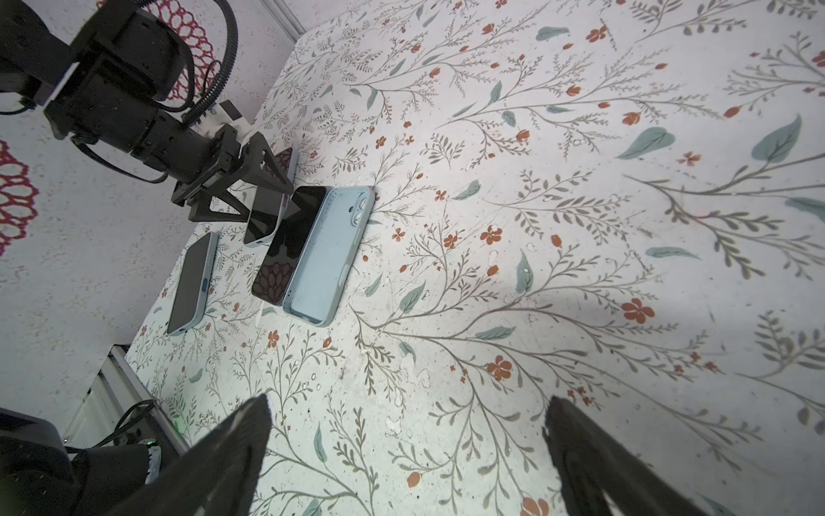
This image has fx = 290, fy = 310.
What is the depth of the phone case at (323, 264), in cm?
31.7
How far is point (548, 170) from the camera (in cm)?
23.4
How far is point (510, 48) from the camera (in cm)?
31.0
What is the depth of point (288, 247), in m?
0.357
